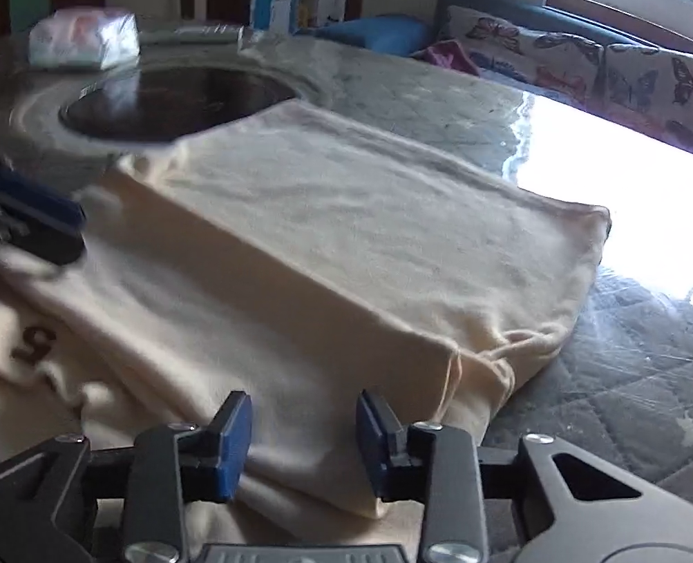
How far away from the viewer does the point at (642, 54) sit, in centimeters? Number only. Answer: 142.7
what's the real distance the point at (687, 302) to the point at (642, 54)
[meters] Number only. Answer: 1.627
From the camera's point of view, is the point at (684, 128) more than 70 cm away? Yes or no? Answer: yes
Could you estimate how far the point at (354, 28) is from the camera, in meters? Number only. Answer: 1.392
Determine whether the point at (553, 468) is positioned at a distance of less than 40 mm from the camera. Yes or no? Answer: no
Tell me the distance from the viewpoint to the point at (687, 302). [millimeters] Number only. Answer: 267
